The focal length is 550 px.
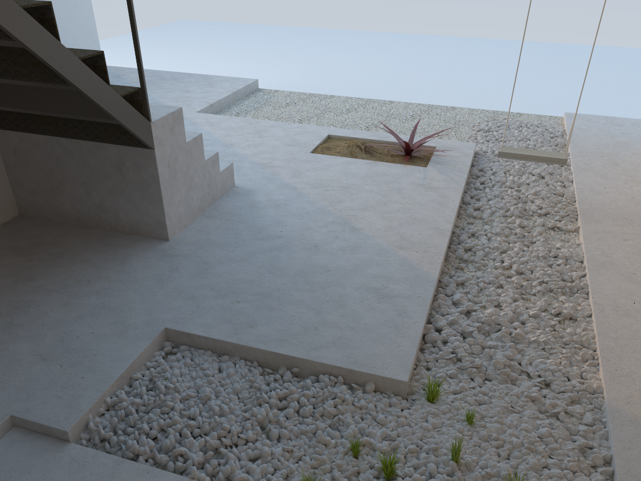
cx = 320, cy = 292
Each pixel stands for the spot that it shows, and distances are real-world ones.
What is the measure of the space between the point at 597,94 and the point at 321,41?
6.96 meters

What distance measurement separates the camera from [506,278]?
10.9 feet

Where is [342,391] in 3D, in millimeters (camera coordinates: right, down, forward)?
(97, 430, 2403)

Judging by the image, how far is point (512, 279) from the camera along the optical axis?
3.25 metres

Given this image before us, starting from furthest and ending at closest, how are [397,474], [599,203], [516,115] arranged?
[516,115], [599,203], [397,474]

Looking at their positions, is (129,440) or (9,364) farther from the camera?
(9,364)

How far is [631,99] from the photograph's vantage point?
30.7ft

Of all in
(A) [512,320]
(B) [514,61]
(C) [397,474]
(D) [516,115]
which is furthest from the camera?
(B) [514,61]

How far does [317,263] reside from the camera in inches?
127

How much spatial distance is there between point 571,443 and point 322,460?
1009mm

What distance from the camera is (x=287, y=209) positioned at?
3.83 metres

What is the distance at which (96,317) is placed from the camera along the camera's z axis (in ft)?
9.02

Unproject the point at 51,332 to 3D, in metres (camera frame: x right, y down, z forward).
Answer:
(-1.29, 0.19, 2.65)

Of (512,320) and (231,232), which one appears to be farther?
(231,232)

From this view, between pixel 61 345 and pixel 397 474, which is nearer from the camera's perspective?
pixel 397 474

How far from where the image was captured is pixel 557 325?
287 cm

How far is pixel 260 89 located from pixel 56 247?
14.6 ft

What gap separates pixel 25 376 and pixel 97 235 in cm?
131

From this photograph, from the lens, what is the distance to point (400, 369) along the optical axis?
96.5 inches

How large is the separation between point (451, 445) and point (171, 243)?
2094mm

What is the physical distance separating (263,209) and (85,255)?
119cm

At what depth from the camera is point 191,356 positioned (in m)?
2.64

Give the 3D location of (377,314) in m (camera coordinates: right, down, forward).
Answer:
(0.29, 0.11, 2.80)
